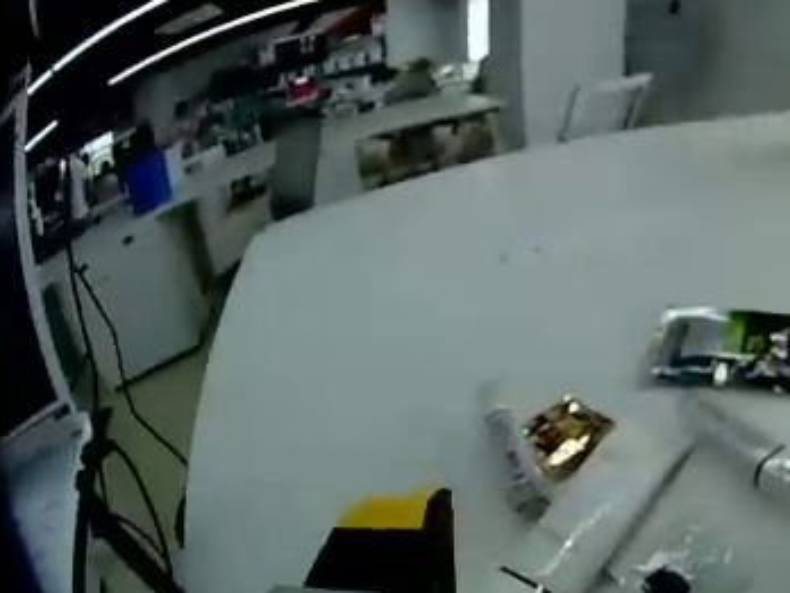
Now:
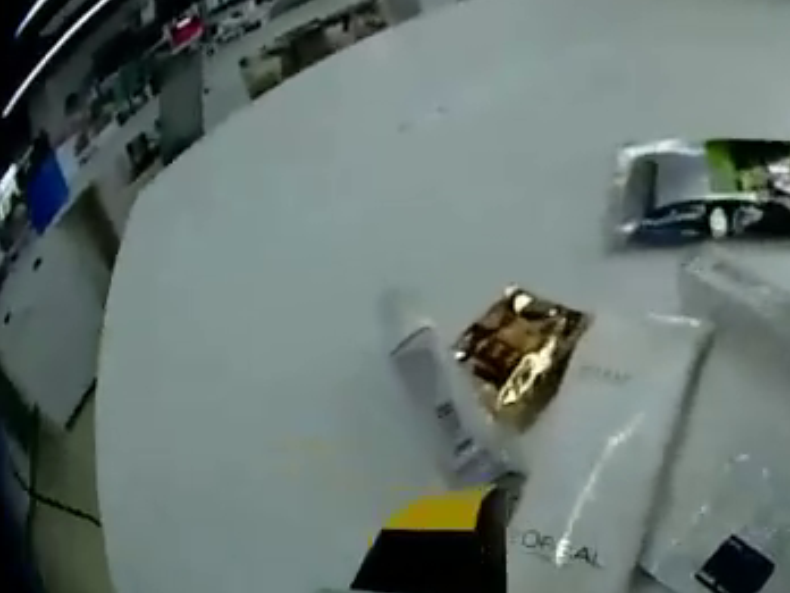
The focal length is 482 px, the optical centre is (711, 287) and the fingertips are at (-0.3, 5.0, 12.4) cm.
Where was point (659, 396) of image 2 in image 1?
[646, 477]
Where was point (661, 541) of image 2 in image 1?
[624, 560]
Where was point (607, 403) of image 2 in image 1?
[612, 474]
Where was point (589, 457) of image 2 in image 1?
[593, 503]
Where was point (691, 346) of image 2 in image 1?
[676, 451]
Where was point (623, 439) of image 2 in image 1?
[619, 498]
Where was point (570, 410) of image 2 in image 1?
[589, 474]
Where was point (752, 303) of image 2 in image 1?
[718, 428]
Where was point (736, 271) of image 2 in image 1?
[713, 408]
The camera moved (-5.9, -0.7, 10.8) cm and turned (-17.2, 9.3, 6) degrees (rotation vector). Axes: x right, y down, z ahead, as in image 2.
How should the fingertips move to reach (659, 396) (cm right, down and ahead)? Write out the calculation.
Match in image 1: (646, 477)
Lens distortion: small
Corrected for the turn = (646, 477) rotated by (17.2, -9.3, -6) degrees = (583, 336)
Shift in x = 583 − 659 = -76 px
Pixels from centre = 583 − 711 = -128 px
Depth = (focal length × move right − pixels from centre × move ahead) / shift = (482 × (-5.9) − (-128) × 10.8) / (-76) = (-2843.8 − (-1382.4)) / (-76) = -1461.4 / (-76) = 19.2 cm
Right of the camera = (x − centre x) × depth / focal length = (659 − 711) × 19.2 / 482 = -2.1 cm
Down from the camera = (y − centre y) × depth / focal length = (396 − 287) × 19.2 / 482 = 4.3 cm
From the fingertips = (right, down, depth) − fingertips = (-2.1, 4.3, 19.2) − (-0.3, 5.0, 12.4) = (-1.8, -0.7, 6.8) cm
Would closing now pinch that exact spot? no
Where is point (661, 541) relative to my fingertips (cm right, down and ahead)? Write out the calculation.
Match in image 1: (624, 560)
Lens distortion: too large to triangulate
Depth ≈ 15.8 cm
Right of the camera ≈ -1.8 cm
Down from the camera ≈ 9.3 cm
From the fingertips = (right, down, depth) − fingertips = (-1.8, 9.3, 15.8) − (-0.3, 5.0, 12.4) = (-1.5, 4.3, 3.4) cm
Would closing now pinch that exact spot? no
